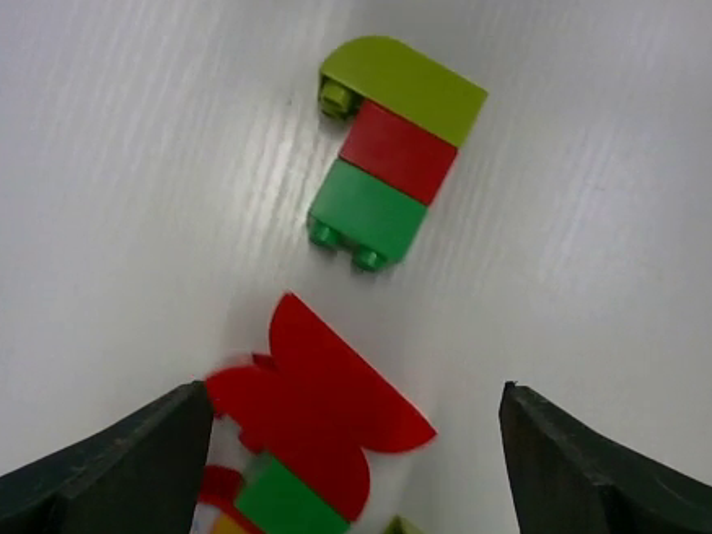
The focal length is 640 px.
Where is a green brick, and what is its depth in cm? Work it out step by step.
Pixel: (284, 508)
Opposite edges: (267, 533), (308, 487)
Size in the image = √((308 − 267)² + (533 − 487)²) = 62 px
Actual size ≈ 1.9 cm
Depth = focal length × actual size / size in the image = 640 × 1.9 / 62 = 19.6 cm
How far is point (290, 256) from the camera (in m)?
0.22
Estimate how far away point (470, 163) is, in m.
0.22
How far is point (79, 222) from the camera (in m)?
0.21
